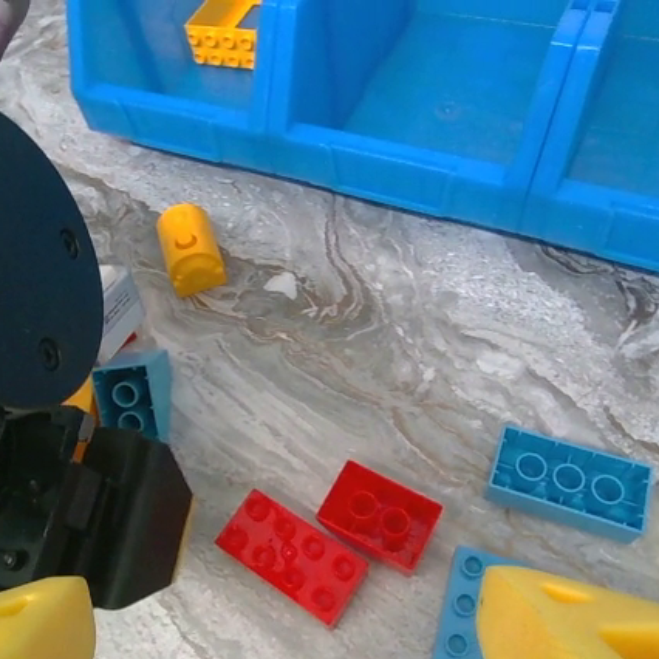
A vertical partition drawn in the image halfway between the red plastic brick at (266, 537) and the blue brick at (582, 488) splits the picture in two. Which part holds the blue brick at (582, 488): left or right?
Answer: right
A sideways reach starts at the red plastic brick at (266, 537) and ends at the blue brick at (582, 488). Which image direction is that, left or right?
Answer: right
